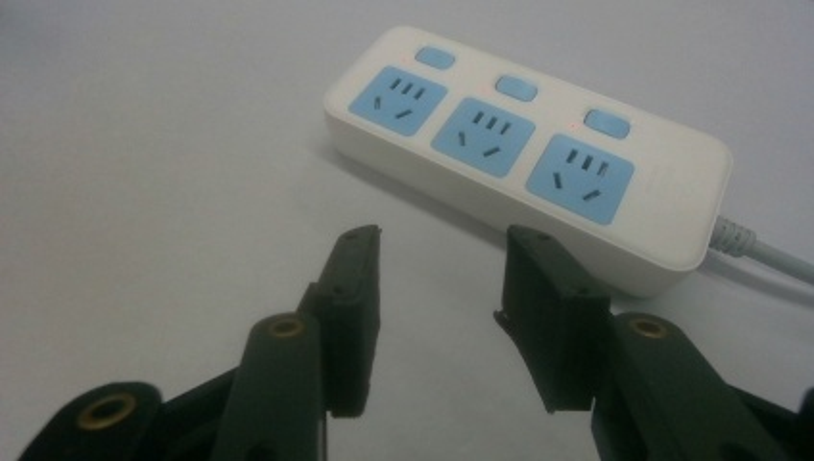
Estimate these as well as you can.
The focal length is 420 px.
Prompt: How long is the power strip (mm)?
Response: I'd put the power strip at 164 mm.

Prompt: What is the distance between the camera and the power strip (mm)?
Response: The depth is 172 mm.

